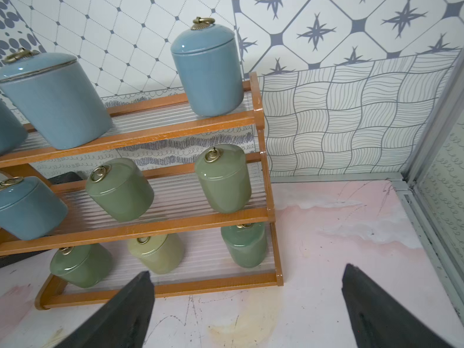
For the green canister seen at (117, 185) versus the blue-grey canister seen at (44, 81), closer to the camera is the blue-grey canister.
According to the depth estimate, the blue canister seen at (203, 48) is 19.9 centimetres from the camera.
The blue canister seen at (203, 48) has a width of 7.1 centimetres.
